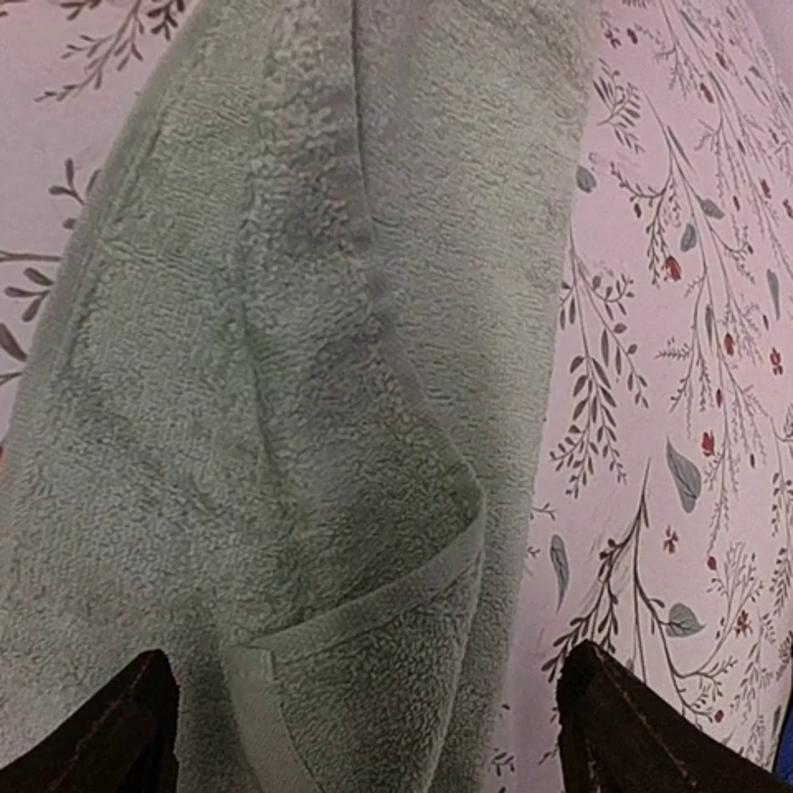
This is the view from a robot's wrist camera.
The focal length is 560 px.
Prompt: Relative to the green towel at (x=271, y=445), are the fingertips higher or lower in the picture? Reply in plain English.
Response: In the picture, the fingertips appear lower than the green towel at (x=271, y=445).

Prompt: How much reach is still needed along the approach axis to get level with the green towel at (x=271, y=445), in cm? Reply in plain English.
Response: Approx. 5.1 centimetres.

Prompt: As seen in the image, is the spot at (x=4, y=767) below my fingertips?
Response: Yes.

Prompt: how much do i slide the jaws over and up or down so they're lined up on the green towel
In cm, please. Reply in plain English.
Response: Move the gripper 2.2 centimetres to the left and 2.1 centimetres up.

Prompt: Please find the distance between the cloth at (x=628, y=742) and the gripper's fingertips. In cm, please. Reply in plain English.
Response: Distance is 4.7 centimetres.

